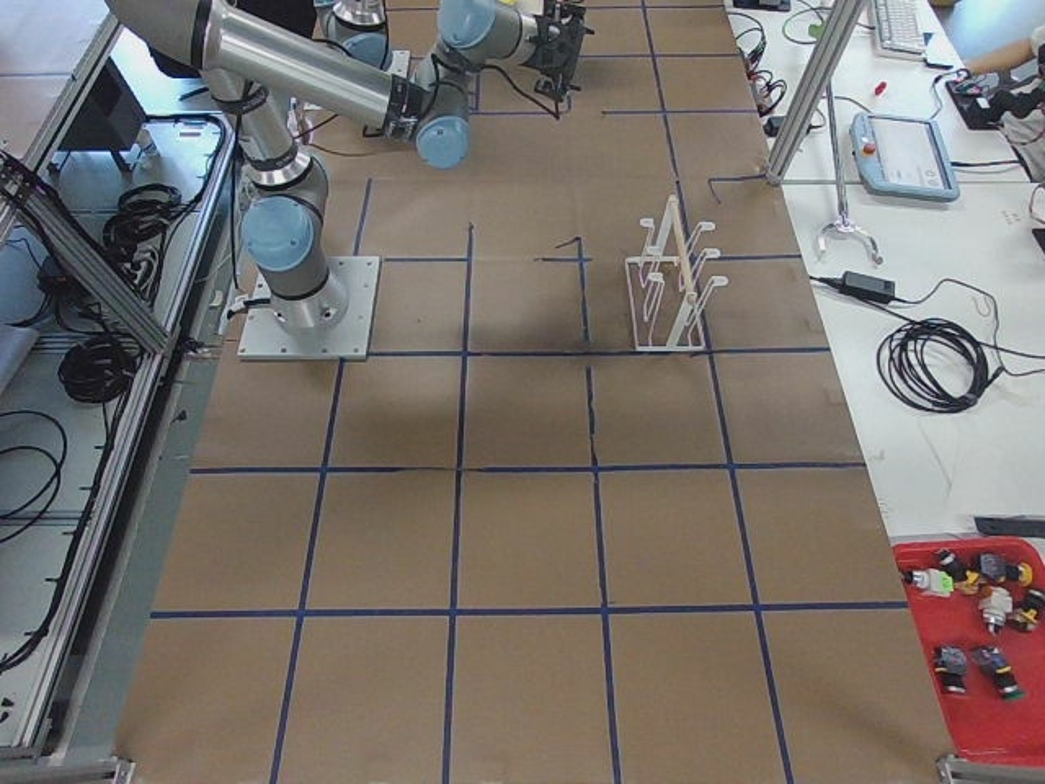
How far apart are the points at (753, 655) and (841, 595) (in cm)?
17.8
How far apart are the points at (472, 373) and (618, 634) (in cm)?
52.4
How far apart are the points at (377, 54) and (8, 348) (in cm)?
158.0
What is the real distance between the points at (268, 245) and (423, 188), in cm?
48.6
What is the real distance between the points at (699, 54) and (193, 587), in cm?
173.2
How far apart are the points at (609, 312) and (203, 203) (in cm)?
183.1
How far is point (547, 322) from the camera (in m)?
1.215
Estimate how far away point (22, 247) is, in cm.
214.9
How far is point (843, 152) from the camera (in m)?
1.535
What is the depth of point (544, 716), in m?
0.872
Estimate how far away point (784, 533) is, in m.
1.000
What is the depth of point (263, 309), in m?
1.211
